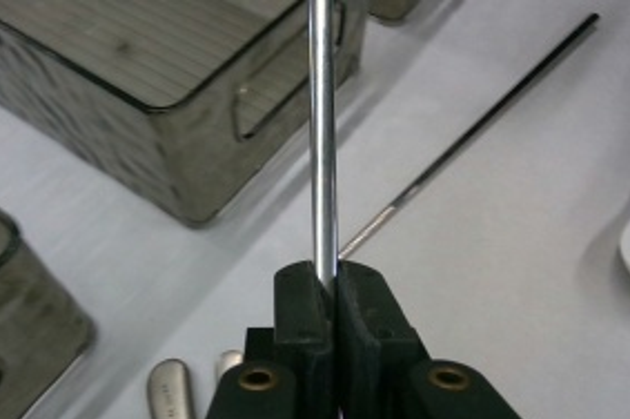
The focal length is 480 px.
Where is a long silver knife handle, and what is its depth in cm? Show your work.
Location: (168, 379)
Endpoints: (151, 405), (192, 400)
Apparent size = √((192 - 151)² + (405 - 400)²) = 41 px
True size ≈ 1.6 cm
Distance from the camera = focal length · true size / apparent size = 480 · 1.6 / 41 = 18.7 cm
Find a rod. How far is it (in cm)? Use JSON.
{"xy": [584, 27], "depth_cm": 30.1}
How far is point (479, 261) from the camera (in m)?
0.222
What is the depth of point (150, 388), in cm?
19.4
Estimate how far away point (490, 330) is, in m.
0.206
